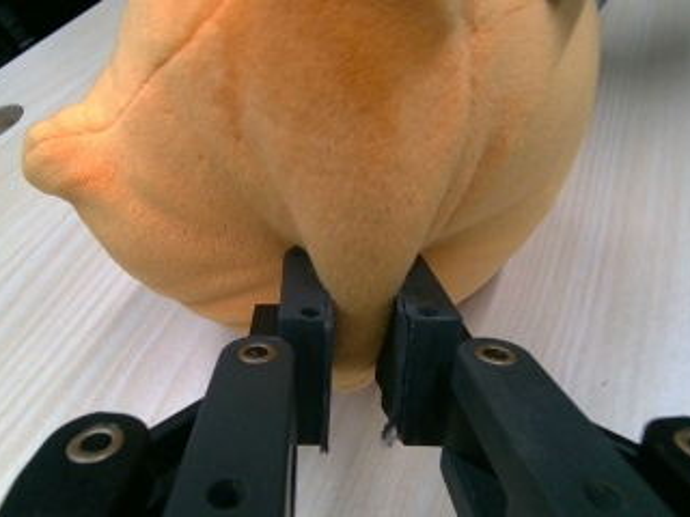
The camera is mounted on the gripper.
Is it the case that point <305, 332> is closer to the camera than point <46, 390>? Reply YES or NO.
Answer: YES.
Where along the depth axis is point <402, 311>, counting from the camera?
Answer: About 81 millimeters.
Estimate, in the real 3D scene, the distance from point <145, 354> to point <305, 332>.
Answer: About 114 millimeters.
How much further from the lens than point <346, 132> is point <145, 354>?
Answer: About 86 millimeters.
What's the camera depth reading for point <177, 113>?
Answer: About 97 millimeters.
Depth to point <611, 261>, please.
Answer: About 160 millimeters.
Tell me how far it is between point <611, 261> and point <46, 390>.
Answer: About 201 millimeters.
